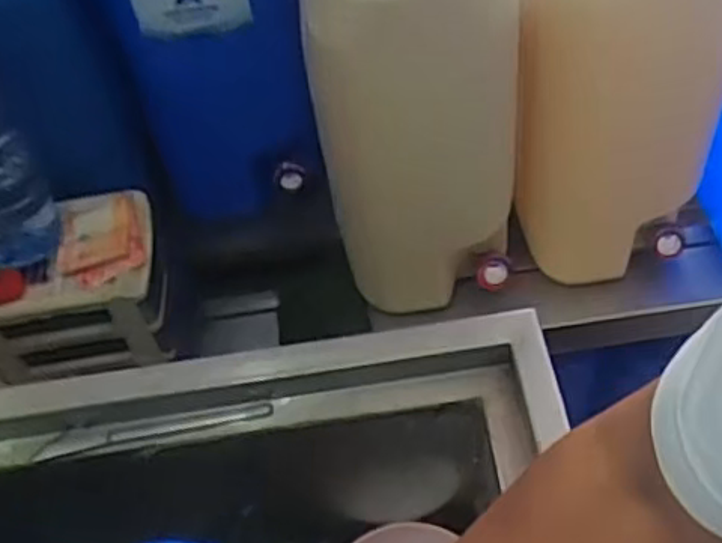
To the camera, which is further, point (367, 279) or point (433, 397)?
point (367, 279)

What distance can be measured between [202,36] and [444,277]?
330mm

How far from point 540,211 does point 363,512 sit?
1.149 feet

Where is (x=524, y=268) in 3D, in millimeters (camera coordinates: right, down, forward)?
(179, -2, 943)

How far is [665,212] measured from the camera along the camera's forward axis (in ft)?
2.935

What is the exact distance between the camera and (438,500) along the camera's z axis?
75.2 centimetres

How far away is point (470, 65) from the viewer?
28.32 inches

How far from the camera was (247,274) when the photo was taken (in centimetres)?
101.1

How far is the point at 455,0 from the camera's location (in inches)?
25.58

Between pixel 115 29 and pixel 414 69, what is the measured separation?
0.297 metres

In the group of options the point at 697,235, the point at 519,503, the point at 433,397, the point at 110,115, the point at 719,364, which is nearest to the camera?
the point at 719,364

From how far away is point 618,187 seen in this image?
0.865m

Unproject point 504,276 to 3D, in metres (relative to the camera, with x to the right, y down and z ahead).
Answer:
(0.152, 0.006, 0.908)

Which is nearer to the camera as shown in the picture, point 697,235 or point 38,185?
point 38,185

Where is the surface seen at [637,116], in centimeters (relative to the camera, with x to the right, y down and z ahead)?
(25.6, -14.2, 79.9)

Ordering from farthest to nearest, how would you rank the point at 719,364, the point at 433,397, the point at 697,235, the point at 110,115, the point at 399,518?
the point at 697,235, the point at 110,115, the point at 399,518, the point at 433,397, the point at 719,364

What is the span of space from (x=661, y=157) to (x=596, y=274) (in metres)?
0.152

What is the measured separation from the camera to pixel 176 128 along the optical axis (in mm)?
915

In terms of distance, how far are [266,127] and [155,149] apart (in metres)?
0.115

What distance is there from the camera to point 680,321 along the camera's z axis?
92.2cm

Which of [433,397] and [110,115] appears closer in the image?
[433,397]

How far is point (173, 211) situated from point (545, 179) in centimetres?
39.6

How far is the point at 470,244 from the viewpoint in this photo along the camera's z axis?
34.44 inches
